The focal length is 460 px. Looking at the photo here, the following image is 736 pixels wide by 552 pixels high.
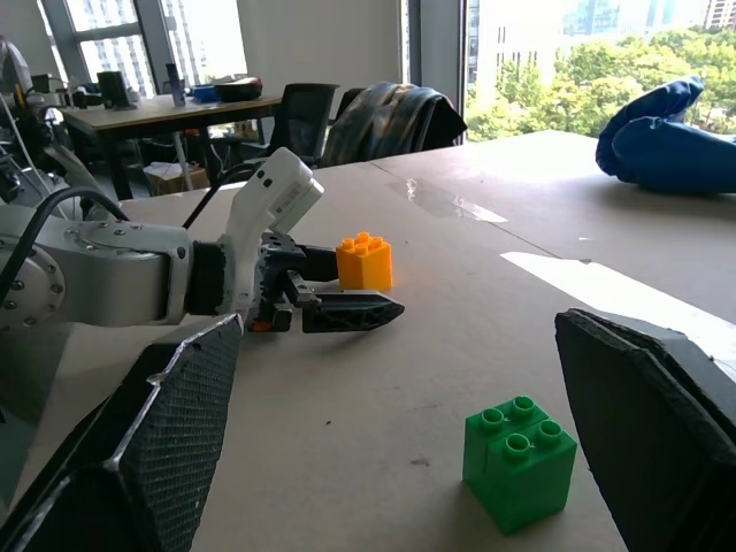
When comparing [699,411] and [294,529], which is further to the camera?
[294,529]

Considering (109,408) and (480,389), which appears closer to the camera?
(109,408)

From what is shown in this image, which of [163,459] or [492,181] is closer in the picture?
[163,459]

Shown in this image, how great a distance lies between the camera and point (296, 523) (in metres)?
0.195

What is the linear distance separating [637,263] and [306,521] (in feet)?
1.078

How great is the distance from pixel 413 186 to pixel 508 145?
29.3 centimetres

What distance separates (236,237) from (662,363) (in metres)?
0.253

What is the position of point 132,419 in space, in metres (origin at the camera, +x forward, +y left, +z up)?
(0.061, 0.031, -0.019)

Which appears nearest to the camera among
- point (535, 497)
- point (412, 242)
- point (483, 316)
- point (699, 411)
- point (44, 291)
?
point (699, 411)

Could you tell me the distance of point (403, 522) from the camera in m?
0.192

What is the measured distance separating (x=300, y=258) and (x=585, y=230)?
29.2cm

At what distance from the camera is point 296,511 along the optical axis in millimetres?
200

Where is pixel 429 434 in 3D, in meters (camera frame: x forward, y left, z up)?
(0.234, -0.035, -0.080)

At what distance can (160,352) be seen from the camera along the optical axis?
74 millimetres

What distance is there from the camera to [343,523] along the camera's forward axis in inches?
7.63

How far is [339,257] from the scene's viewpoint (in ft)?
1.187

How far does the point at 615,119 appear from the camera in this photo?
546mm

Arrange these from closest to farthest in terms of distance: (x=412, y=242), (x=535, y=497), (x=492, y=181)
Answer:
(x=535, y=497) → (x=412, y=242) → (x=492, y=181)

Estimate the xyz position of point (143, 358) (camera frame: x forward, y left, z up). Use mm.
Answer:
(73, 35, -13)

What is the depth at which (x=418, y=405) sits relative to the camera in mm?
252

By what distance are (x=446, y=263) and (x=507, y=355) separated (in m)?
0.134

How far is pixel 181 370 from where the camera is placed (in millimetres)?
72

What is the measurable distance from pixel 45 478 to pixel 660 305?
36.2 cm
